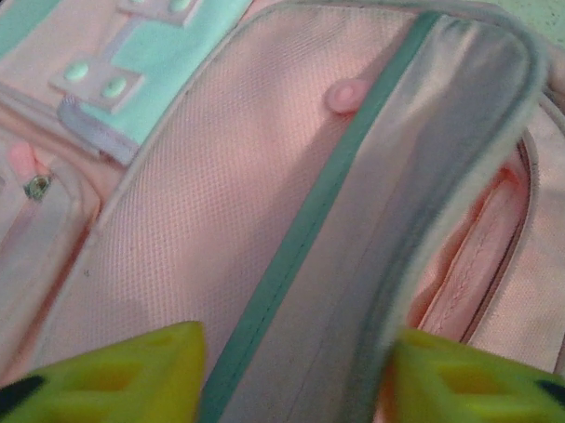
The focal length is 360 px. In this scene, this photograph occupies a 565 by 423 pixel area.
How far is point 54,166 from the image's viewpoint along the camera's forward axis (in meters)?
0.184

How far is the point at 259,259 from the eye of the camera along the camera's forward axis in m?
0.138

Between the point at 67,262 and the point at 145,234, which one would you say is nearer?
the point at 145,234

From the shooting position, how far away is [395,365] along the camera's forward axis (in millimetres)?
77

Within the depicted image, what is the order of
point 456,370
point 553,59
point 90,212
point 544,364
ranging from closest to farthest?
1. point 456,370
2. point 544,364
3. point 553,59
4. point 90,212

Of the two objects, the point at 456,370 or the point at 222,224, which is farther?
the point at 222,224

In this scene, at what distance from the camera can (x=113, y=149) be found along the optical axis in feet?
0.539

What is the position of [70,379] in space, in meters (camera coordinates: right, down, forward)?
(-0.038, 0.030, 0.064)

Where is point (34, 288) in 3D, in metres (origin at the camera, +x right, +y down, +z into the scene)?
(-0.109, 0.034, 0.158)

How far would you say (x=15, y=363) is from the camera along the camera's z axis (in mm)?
153

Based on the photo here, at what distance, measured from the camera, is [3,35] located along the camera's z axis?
0.714 feet

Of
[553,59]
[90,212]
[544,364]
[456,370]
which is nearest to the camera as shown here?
[456,370]

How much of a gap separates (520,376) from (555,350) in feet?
0.255

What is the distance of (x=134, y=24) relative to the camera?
0.194 metres

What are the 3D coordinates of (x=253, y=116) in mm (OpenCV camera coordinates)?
(-12, -39, 148)

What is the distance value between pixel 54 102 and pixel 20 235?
73 mm

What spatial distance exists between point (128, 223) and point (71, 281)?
0.035 metres

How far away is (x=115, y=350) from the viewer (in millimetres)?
75

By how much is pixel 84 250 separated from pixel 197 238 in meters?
0.049

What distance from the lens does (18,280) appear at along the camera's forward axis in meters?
0.163

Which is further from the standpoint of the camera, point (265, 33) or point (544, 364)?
point (265, 33)

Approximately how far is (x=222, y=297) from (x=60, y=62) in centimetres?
16.8

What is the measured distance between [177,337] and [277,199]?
0.240 ft
